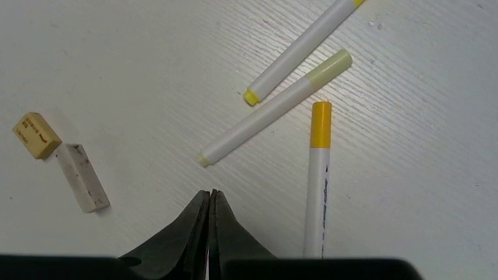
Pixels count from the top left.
Operator: What's the minimum gripper opening that fits around the tan eraser at x=36, y=135? A rough figure will do.
Robot: approx. 24mm
Operator: how long the tan eraser at x=36, y=135 in real life
A rough figure will do.
Robot: approx. 36mm
